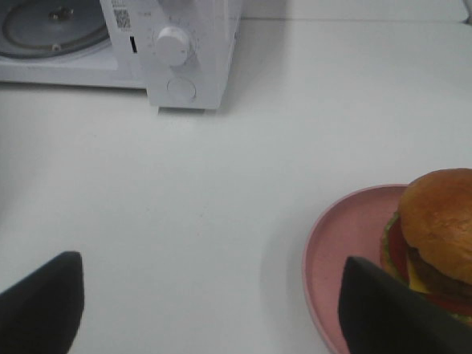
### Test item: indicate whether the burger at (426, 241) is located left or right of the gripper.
For the burger at (426, 241), it's right.

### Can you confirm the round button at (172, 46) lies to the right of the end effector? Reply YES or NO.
NO

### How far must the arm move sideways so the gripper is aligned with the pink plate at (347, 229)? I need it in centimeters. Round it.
It comes to 13 centimeters to the right.

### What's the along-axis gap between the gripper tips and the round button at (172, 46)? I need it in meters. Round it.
Around 0.35 meters forward.

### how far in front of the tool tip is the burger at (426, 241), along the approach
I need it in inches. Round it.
5 inches forward.

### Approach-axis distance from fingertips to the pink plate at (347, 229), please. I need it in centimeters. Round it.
About 23 centimeters along the axis.

